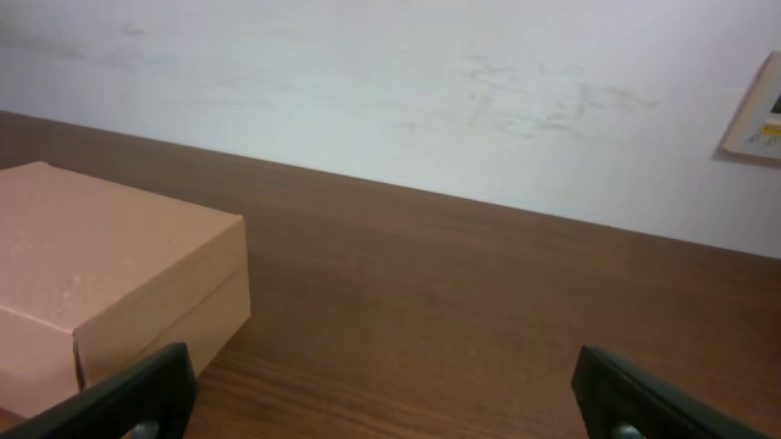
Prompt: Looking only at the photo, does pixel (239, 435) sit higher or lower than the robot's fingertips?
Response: Pixel (239, 435) is lower in the photo.

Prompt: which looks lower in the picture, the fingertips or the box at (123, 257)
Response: The fingertips are lower in the picture.

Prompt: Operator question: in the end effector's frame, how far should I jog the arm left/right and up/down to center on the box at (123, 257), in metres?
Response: To line the gripper up with the box at (123, 257) in its own frame, it should move 0.156m to the left and 0.046m down.

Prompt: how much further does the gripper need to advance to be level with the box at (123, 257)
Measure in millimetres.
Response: 128mm in the pointing direction.

